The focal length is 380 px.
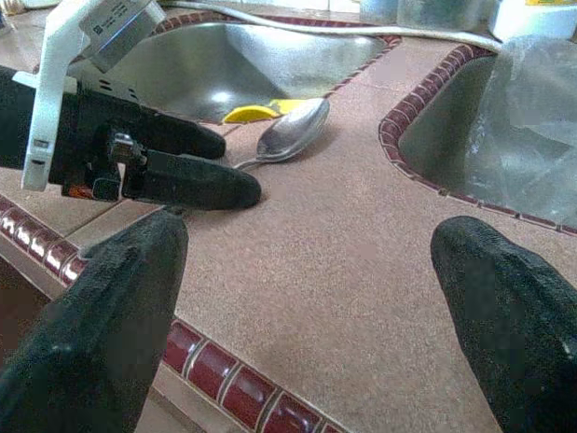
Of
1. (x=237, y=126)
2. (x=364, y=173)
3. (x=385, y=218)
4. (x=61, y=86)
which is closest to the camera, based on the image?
(x=61, y=86)

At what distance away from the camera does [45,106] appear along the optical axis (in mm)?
153

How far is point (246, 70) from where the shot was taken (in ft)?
2.192

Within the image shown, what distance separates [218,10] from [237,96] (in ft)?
0.487

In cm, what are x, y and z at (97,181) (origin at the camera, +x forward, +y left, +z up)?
(17.6, 9.0, 1.7)

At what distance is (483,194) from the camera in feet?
1.358

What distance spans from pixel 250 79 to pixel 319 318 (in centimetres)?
59.4

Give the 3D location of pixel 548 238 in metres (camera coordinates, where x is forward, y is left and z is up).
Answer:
(0.193, -0.134, -0.011)

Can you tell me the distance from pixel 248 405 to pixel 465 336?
3.56 inches

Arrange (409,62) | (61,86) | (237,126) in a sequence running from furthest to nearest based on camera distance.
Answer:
(409,62) → (237,126) → (61,86)

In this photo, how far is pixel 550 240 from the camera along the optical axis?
0.192 m

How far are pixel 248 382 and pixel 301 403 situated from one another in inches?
0.89

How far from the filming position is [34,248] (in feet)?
0.727

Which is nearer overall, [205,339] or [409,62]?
[205,339]

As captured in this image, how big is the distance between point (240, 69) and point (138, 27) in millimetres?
549

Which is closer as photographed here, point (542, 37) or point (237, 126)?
point (237, 126)

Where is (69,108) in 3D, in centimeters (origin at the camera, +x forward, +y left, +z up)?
(16.7, 9.9, 4.9)

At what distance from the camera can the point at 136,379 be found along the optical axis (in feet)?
0.226

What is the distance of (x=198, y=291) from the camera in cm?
18.2

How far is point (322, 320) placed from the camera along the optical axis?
16.4 cm

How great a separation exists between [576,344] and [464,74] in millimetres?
434

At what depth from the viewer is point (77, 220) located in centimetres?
23.2

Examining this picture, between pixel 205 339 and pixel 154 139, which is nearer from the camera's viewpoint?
pixel 205 339
